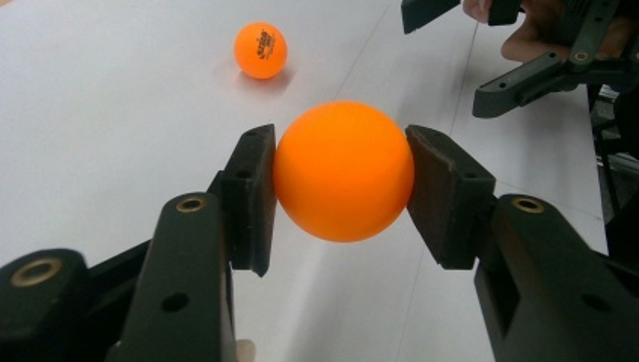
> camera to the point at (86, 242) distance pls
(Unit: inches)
6.8in
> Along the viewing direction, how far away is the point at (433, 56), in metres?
0.306m
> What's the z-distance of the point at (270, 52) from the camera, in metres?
0.234m
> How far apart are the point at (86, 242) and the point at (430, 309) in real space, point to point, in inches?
7.3in
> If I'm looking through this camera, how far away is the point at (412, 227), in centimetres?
19.9cm
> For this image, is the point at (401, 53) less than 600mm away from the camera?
yes
